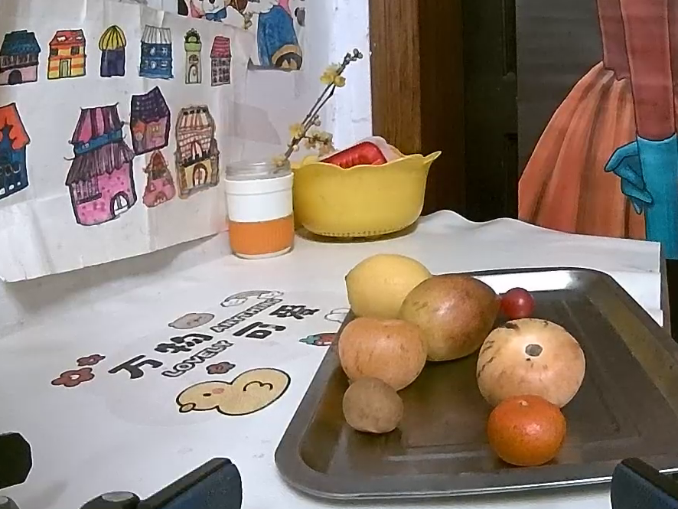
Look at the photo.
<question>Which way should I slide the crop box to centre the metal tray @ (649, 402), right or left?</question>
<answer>Right.</answer>
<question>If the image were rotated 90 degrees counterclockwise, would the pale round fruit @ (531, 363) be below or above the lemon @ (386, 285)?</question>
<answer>Above.</answer>
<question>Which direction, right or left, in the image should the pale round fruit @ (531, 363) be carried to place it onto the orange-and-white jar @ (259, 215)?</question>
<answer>Left.</answer>
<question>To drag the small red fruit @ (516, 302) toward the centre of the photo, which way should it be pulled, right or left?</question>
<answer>Left.</answer>
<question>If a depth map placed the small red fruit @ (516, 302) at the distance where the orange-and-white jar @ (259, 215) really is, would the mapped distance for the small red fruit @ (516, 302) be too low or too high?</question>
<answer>Too high.</answer>
